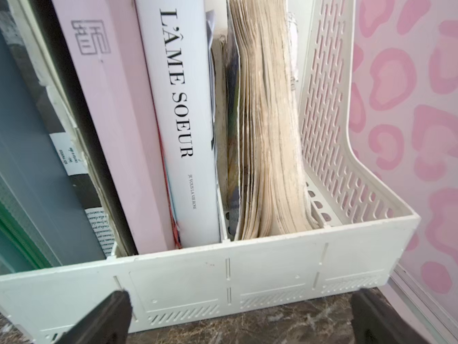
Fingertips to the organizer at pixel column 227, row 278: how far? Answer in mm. 95 mm
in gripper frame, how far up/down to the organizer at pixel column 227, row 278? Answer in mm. down by 65 mm
